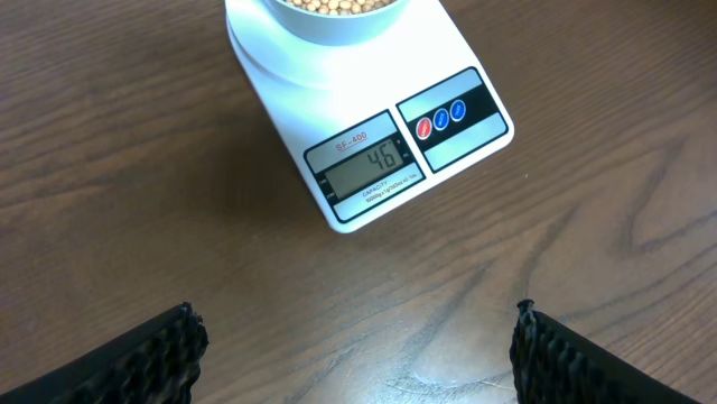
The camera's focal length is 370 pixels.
[request] How far does the camera sit from pixel x=571, y=178, in cm? Just the number.
[reply] 27.6
[request] the depth at pixel x=70, y=42, in cm? Just the number.
[reply] 26.8
[request] Tell me the distance between the camera and pixel x=175, y=265. [cm] Just the number.
[reply] 24.4
[request] What is the distance between the camera and pixel x=592, y=52, in cm? Just the number.
[reply] 29.8
[request] What's the distance to pixel x=496, y=205 from the camera position, in cm? Just the number.
[reply] 26.8
